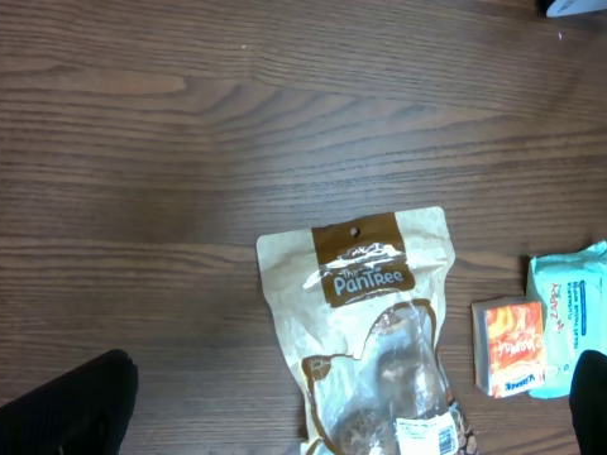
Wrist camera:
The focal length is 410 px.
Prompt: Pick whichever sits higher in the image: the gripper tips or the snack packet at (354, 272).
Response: In the image, the snack packet at (354, 272) appears higher than the gripper tips.

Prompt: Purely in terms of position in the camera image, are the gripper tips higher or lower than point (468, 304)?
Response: In the camera image, the gripper tips appear lower than point (468, 304).

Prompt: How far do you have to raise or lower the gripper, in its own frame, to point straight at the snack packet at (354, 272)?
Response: It's 0.094m down.

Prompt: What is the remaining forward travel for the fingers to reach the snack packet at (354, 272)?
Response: Still 0.192m.

